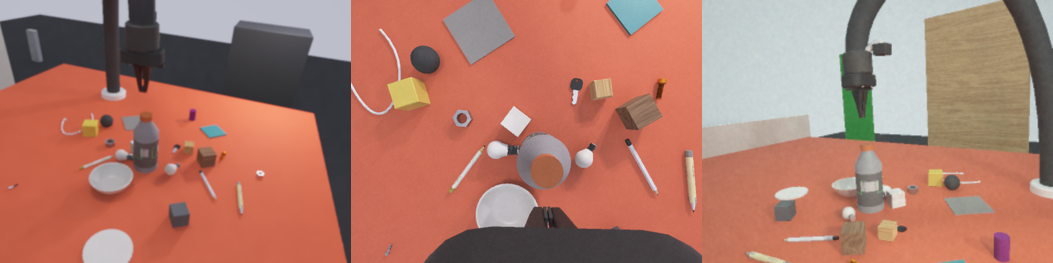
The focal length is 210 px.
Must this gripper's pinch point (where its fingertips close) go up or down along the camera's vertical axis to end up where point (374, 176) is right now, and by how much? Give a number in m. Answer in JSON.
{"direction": "down", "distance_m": 0.025}

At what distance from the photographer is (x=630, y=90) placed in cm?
33.0

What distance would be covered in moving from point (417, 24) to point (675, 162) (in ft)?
1.548

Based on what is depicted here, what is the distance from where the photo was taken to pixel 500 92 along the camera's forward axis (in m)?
0.334

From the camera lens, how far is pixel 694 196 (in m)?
0.325

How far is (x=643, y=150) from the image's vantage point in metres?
0.334

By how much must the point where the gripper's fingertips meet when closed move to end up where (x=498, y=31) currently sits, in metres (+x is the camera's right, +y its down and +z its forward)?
(-0.058, -0.209, 0.199)

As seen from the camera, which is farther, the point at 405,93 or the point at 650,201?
the point at 650,201

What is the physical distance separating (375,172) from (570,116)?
1.103 ft

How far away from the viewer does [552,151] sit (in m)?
0.209

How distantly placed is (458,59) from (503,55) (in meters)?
0.073

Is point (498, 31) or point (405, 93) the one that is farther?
point (498, 31)

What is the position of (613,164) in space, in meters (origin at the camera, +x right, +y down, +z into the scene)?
(0.142, 0.054, 0.335)

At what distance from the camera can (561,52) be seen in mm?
330

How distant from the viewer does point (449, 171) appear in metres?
0.340

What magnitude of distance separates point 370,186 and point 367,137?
83 mm

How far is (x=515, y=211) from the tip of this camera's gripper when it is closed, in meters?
0.225

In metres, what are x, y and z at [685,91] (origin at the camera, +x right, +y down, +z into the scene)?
(0.254, -0.064, 0.329)

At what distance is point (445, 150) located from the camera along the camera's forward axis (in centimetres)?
33.9

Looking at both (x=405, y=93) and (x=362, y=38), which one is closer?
(x=405, y=93)

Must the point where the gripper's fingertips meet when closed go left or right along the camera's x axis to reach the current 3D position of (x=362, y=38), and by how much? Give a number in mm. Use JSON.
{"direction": "left", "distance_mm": 278}

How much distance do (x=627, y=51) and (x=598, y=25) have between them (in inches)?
2.41

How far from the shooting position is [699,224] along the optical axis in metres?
0.337

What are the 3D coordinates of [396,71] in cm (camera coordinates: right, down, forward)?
(-21.3, -9.8, 33.5)

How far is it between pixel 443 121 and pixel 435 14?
0.173m
